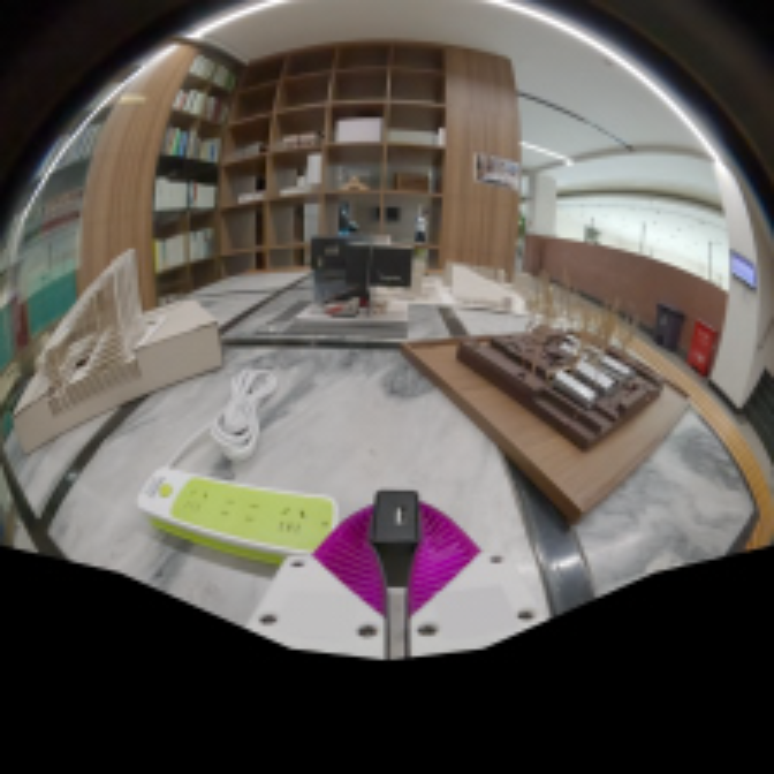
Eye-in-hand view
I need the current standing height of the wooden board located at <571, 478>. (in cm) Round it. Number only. 2
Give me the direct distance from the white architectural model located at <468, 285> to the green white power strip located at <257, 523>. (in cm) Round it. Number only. 108
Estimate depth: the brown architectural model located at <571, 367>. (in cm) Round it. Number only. 44
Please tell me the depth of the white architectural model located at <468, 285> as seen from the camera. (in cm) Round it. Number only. 107
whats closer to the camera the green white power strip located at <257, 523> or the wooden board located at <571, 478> green white power strip
